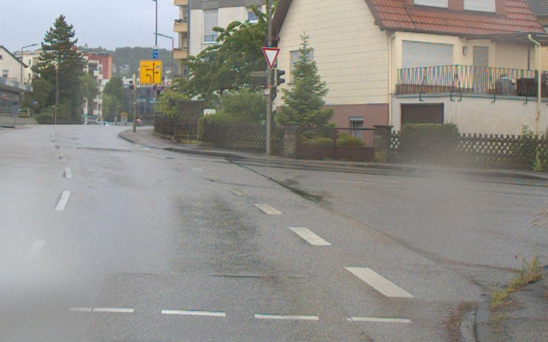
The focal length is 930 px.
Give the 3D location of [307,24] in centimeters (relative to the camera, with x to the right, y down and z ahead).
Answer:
(135, -560, 3716)

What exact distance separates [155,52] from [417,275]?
178ft

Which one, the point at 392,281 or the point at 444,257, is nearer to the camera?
the point at 392,281

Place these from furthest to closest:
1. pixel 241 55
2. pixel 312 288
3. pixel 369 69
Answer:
pixel 241 55, pixel 369 69, pixel 312 288

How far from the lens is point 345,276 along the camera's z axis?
895 centimetres

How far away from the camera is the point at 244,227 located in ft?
39.8

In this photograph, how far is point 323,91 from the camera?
32.5 meters

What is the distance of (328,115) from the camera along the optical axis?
105 ft

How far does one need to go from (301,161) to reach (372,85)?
6.25 meters

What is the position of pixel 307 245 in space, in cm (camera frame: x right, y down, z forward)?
(38, 82, 1087)

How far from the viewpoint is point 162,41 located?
202 ft

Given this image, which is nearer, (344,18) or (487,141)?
(487,141)

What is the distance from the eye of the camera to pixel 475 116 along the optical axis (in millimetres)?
30767

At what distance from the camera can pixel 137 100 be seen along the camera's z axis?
2432 inches

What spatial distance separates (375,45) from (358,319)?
27.2 metres

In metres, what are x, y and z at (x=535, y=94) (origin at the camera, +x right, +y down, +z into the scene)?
(8.85, -2.50, 32.10)

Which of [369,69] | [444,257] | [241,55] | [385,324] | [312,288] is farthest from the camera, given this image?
[241,55]

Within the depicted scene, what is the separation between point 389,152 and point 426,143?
3.87 feet

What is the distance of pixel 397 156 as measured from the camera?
94.9 ft

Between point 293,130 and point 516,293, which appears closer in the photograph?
point 516,293

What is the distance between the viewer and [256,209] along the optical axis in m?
14.4

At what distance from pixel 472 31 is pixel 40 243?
2678 cm

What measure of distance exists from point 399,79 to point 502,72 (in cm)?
526
